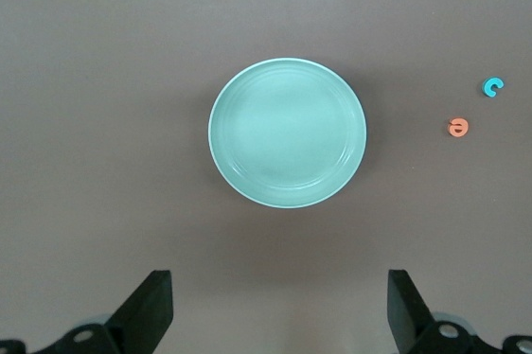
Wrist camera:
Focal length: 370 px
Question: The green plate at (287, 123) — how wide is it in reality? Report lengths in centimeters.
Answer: around 19.6 cm

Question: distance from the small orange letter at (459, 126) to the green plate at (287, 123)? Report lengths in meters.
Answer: around 0.228 m

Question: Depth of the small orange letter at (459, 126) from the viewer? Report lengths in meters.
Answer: around 0.485 m

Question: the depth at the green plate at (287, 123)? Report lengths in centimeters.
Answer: around 47.7 cm

